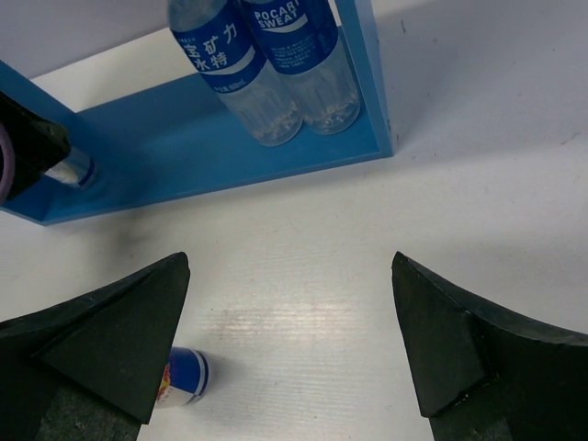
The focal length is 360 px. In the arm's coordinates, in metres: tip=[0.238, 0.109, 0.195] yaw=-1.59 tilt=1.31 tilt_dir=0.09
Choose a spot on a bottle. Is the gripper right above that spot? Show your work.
Bottle: at (211, 31)
Going straight down, the gripper lands at: (378, 322)
Gap right in the picture ≈ -0.082 m
Gap up in the picture ≈ 0.201 m
Picture right, in the arm's axes = (cos(yaw), sin(yaw)) = (cos(-1.59), sin(-1.59)) = (-0.019, -1.000)
Picture up, in the arm's axes = (-sin(yaw), cos(yaw)) = (1.000, -0.019)
Move = gap right × picture right + gap up × picture up = -0.082 × (-0.019, -1.000) + 0.201 × (1.000, -0.019) = (0.203, 0.078) m
Target = tip + move = (0.238, 0.109) + (0.203, 0.078) = (0.441, 0.187) m
Length of the move = √(0.203² + 0.078²) = 0.217 m
Lined up (within 0.02 m)? 0.217 ≥ 0.02, so no
